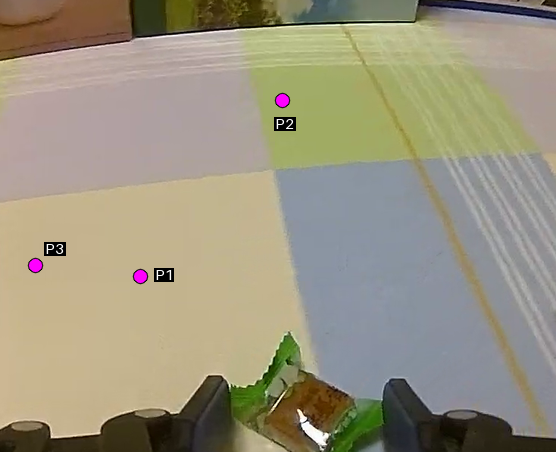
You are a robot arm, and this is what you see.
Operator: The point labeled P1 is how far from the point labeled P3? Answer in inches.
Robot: 1.7 inches
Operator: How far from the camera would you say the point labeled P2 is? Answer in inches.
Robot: 11.6 inches
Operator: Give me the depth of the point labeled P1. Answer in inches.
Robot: 8.0 inches
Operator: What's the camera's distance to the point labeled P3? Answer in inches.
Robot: 8.1 inches
